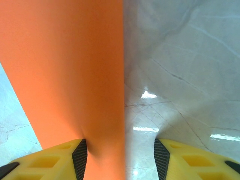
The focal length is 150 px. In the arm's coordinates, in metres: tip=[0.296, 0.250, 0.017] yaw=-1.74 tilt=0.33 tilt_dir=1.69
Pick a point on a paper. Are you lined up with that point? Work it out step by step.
Paper: pixel (67, 64)
Where the gripper would land: (122, 140)
Error right in the image ≈ -0.030 m
Error up in the image ≈ 0.051 m
Image right, in the arm's axes = (cos(yaw), sin(yaw)) = (cos(-1.74), sin(-1.74)) = (-0.168, -0.986)
Image up, in the arm's axes = (-sin(yaw), cos(yaw)) = (0.986, -0.168)
Move = error right * image right + error up * image up = -0.030 * (-0.168, -0.986) + 0.051 * (0.986, -0.168) = (0.055, 0.021) m
Goal = tip + move = (0.296, 0.250) + (0.055, 0.021) = (0.351, 0.271) m
Distance to move = sqrt(0.055^2 + 0.021^2) = 0.059 m
Lined up (within 0.02 m)? 0.059 >= 0.02, so no
